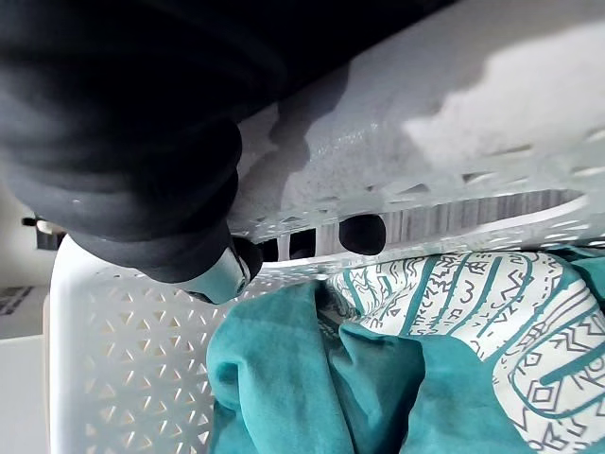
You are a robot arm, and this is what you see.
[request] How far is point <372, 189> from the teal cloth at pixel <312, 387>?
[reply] Around 115 millimeters.
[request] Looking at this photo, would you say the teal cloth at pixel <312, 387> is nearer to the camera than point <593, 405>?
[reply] No.
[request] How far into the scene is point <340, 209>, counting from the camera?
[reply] Around 80 millimeters.
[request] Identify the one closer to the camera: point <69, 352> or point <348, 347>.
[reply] Point <69, 352>.
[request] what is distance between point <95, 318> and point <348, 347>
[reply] Around 127 millimeters.
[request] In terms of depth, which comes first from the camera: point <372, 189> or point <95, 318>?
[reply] Point <372, 189>.
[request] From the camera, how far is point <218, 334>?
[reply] Around 161 millimeters.
